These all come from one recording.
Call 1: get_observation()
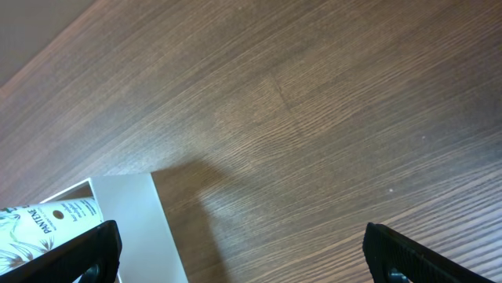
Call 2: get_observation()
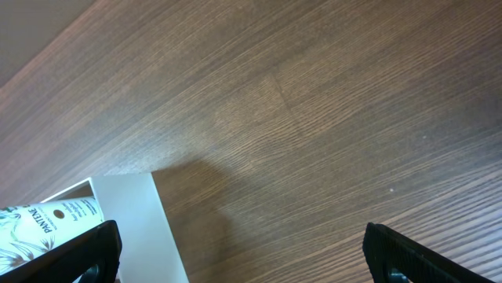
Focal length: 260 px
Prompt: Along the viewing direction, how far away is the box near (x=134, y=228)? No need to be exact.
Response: Maybe 301 millimetres.

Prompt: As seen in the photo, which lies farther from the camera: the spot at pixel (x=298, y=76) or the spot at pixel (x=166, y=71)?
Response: The spot at pixel (x=166, y=71) is farther.

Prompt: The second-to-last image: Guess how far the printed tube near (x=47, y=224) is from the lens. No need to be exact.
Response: Approximately 237 millimetres.

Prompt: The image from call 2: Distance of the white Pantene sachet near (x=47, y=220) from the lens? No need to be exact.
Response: I'd estimate 239 millimetres.

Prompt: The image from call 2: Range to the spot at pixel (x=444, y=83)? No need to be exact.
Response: The spot at pixel (x=444, y=83) sits about 275 millimetres away.

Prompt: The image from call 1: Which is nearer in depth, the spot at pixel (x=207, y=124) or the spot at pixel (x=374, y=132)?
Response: That's the spot at pixel (x=374, y=132).

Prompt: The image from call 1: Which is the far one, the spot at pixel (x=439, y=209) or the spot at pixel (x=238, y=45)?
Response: The spot at pixel (x=238, y=45) is more distant.

